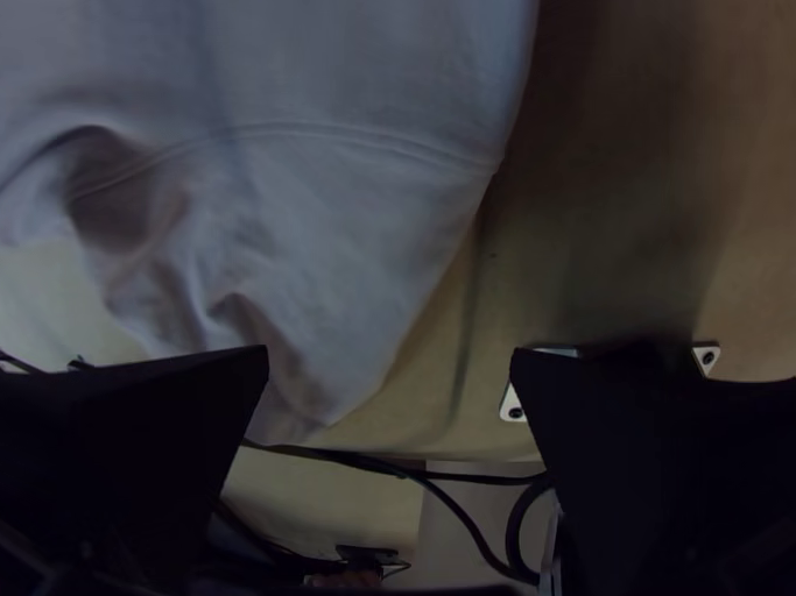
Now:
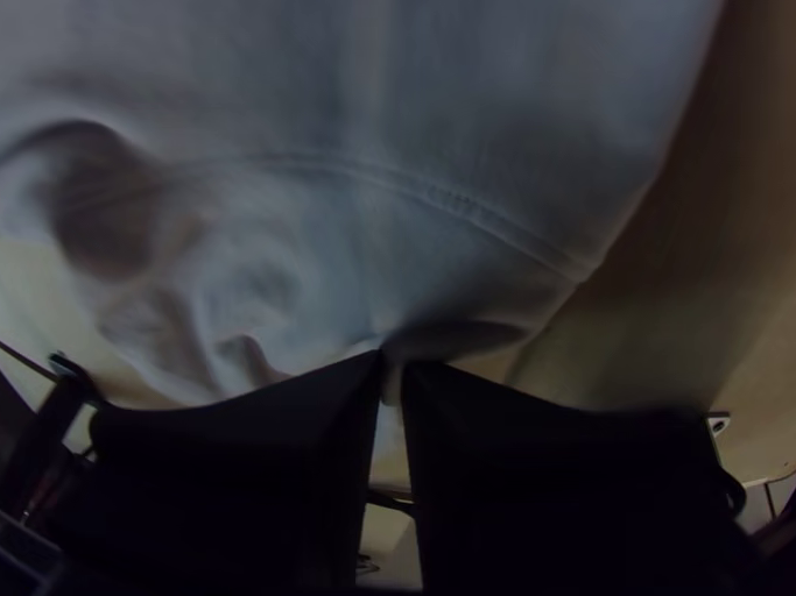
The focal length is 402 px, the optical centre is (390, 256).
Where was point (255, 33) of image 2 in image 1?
[209, 32]
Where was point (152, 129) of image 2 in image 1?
[140, 119]
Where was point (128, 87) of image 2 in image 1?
[120, 88]
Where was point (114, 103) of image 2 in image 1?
[110, 102]
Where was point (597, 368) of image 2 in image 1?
[553, 293]
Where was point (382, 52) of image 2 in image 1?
[299, 29]
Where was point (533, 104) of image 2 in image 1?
[418, 45]
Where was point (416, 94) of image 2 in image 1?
[328, 55]
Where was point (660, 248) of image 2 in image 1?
[579, 159]
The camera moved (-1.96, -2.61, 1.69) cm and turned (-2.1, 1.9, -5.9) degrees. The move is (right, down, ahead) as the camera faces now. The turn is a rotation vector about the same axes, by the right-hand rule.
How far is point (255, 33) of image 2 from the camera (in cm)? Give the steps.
Match in image 1: (209, 32)
Lens distortion: too large to triangulate
Estimated depth: about 7.6 cm
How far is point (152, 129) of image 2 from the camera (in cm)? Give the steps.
Match in image 1: (140, 119)
Lens distortion: too large to triangulate
Estimated depth: about 9.2 cm
